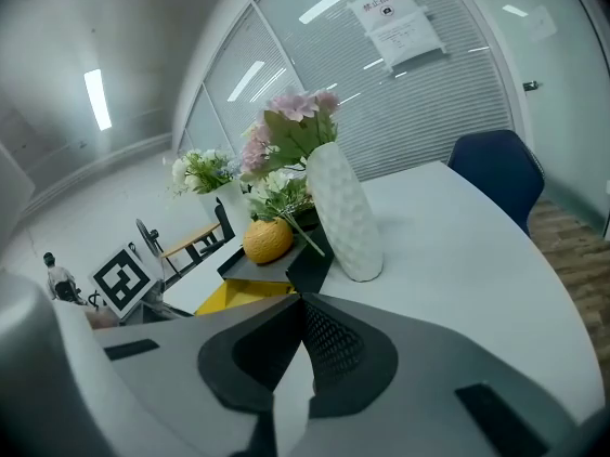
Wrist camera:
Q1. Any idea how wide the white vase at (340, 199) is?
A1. 6.5 cm

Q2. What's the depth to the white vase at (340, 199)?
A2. 19.3 cm

